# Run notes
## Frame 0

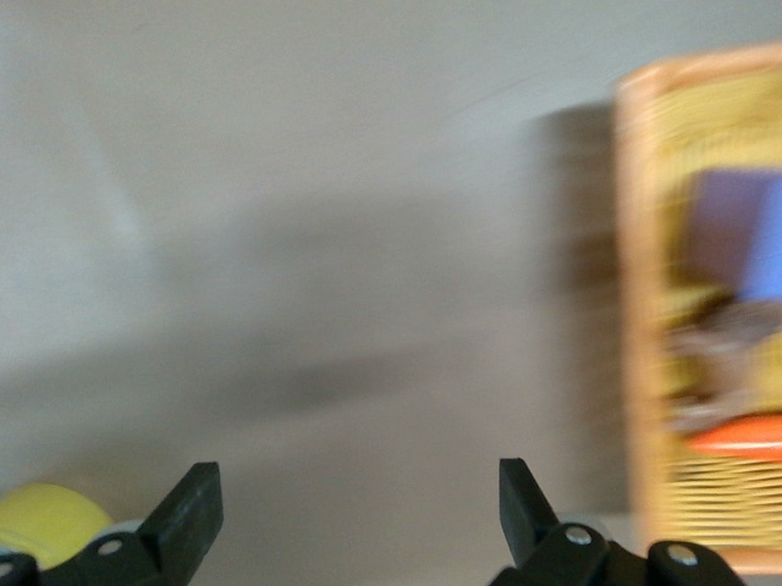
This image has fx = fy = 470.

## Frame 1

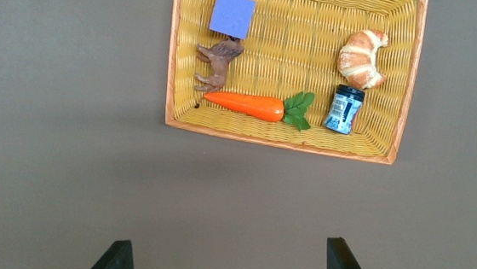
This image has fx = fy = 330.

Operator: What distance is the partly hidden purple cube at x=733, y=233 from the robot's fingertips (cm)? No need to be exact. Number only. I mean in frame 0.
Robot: 22
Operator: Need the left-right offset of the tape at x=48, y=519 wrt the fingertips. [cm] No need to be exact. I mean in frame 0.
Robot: left: 22
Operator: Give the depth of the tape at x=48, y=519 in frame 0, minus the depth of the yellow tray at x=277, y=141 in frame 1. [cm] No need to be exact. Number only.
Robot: -24
